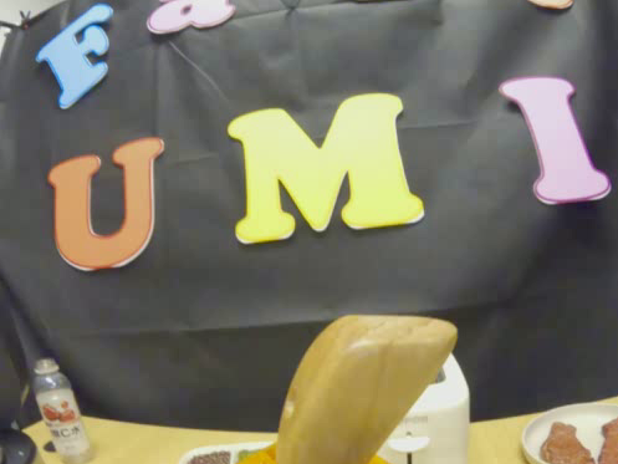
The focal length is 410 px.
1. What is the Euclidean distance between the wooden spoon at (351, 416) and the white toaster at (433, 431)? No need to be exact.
Approximately 0.31 m.
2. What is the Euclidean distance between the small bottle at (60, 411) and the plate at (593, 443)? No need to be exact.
Approximately 0.74 m.
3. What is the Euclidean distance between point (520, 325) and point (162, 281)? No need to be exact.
Approximately 0.69 m.
